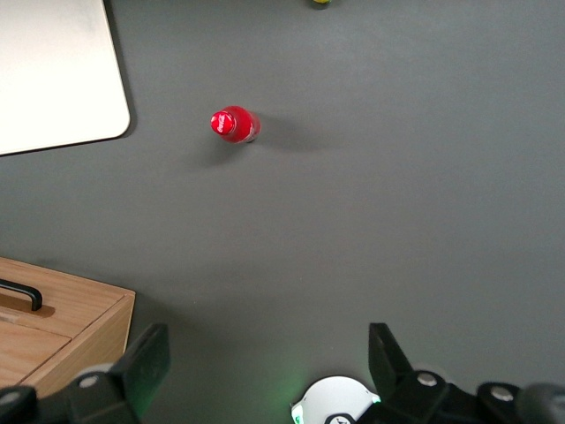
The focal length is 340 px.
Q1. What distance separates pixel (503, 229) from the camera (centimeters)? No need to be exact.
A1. 63

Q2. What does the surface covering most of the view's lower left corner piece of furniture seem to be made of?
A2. It seems to be made of light-coloured wood.

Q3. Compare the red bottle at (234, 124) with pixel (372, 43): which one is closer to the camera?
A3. red bottle at (234, 124)

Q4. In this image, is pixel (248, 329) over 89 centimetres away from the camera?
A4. no

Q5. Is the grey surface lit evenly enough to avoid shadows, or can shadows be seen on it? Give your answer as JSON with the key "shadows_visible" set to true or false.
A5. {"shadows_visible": true}

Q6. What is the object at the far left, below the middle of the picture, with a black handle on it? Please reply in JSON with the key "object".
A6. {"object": "wooden drawer unit"}

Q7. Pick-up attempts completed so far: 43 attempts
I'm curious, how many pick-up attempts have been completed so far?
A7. So far, 43 attempts have been completed.

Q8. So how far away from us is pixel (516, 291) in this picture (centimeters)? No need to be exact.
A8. 65

